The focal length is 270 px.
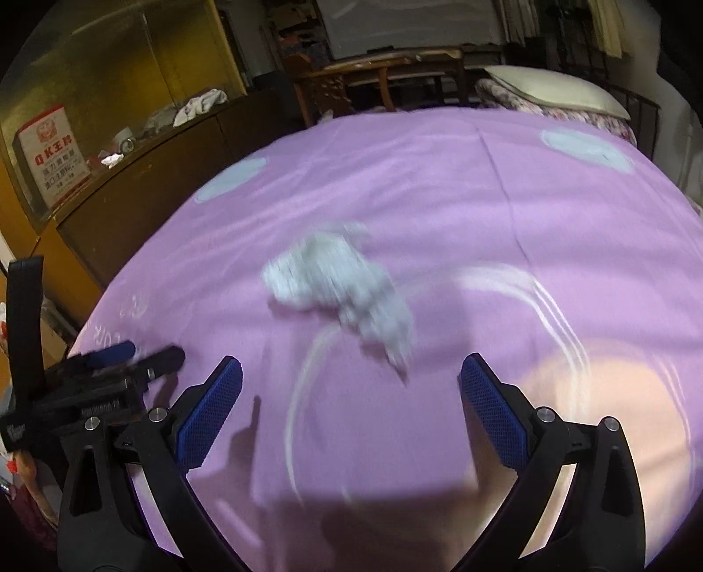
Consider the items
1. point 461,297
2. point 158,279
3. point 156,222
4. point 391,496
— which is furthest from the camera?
point 156,222

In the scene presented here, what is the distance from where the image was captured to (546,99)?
2.143ft

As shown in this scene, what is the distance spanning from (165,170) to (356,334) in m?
0.62

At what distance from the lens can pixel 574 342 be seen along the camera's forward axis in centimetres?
10.3

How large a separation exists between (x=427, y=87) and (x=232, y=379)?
2910 millimetres

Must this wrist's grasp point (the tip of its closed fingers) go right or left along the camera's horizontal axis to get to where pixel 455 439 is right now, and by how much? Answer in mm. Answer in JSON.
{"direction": "right", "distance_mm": 43}

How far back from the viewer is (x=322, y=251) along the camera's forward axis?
0.15 m

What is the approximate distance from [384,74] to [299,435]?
1.03 m

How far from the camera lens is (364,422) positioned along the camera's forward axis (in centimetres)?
11.1

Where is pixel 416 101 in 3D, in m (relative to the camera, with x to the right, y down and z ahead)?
(0.637, -1.781, 2.206)

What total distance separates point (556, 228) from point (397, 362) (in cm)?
15.7

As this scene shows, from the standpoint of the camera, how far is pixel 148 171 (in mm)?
433

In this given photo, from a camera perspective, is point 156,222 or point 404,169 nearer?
point 404,169

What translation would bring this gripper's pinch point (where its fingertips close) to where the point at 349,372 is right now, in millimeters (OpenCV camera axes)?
(-3, 9, 1)

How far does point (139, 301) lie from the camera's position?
9.16 inches

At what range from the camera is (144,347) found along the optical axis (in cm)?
18.5

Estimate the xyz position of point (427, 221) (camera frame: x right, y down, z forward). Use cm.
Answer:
(5.7, -4.6, 19.8)

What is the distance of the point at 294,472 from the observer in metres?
0.10

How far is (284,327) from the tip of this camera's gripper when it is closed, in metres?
0.05

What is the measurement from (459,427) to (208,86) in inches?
62.10

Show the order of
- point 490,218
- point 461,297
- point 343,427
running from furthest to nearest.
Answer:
point 490,218 → point 461,297 → point 343,427

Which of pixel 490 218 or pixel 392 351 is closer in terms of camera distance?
pixel 392 351

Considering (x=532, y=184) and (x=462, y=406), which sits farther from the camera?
(x=532, y=184)

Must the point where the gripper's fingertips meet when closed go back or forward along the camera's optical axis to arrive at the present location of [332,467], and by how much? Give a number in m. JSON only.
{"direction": "back", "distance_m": 0.030}

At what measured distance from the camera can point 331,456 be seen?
103 millimetres

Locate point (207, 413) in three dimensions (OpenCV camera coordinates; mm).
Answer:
(-49, 44, 74)

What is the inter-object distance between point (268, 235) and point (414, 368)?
0.602ft
